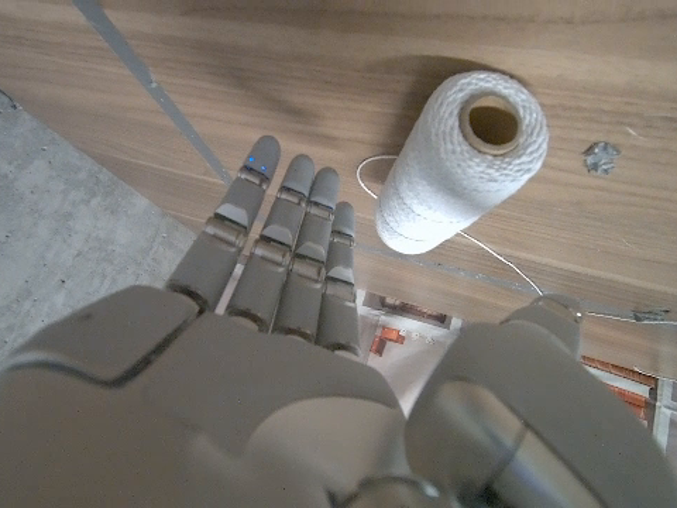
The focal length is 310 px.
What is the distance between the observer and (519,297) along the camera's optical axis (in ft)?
1.262

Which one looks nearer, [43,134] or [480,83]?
[480,83]

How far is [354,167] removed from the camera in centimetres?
22.8

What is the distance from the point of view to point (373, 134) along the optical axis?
0.623 ft

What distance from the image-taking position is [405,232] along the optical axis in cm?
17.8

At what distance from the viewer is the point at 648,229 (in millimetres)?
201

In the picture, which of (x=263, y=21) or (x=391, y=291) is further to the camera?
(x=391, y=291)

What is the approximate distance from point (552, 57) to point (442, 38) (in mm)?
40

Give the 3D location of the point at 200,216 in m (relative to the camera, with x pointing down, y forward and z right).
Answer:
(-0.055, 0.489, -0.222)

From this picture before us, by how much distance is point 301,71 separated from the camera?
161mm

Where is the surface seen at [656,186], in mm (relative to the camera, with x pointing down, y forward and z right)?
(-30, 169, 156)

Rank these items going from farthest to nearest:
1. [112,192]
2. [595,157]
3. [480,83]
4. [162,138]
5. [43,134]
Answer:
[112,192], [43,134], [162,138], [595,157], [480,83]

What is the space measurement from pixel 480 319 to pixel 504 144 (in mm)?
479

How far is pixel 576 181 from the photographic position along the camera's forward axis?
18.0 cm

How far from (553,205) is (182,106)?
253mm

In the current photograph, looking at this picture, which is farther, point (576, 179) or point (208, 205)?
point (208, 205)

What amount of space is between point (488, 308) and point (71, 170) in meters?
0.585

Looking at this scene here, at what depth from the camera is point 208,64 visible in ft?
0.572

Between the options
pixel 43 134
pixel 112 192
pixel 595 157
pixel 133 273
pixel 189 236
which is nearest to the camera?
pixel 595 157

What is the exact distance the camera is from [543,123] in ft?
0.420

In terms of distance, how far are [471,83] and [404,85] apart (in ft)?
0.118

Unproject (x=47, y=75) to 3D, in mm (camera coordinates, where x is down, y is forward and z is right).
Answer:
(-129, 232, -228)

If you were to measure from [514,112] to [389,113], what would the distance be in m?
0.062
